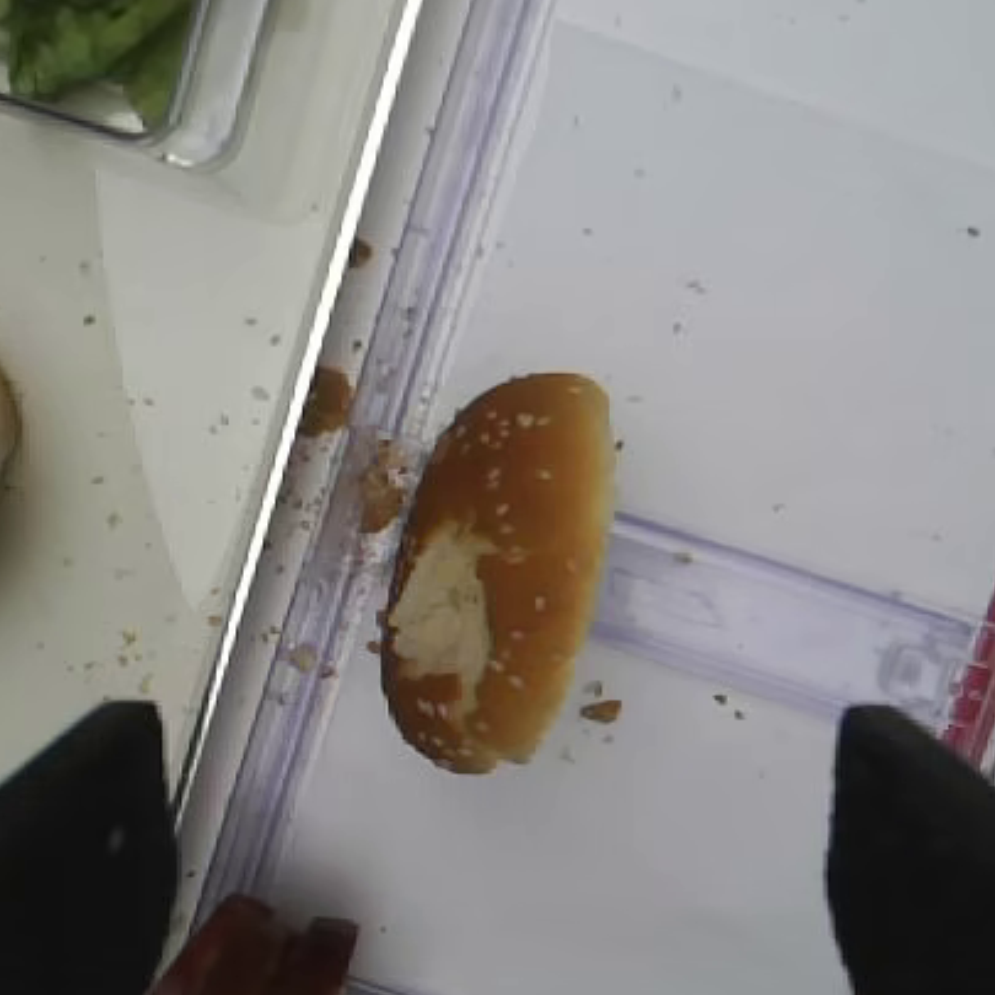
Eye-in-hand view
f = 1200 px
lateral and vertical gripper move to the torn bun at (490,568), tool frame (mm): left: 2, down: 28
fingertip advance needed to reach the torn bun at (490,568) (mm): 108
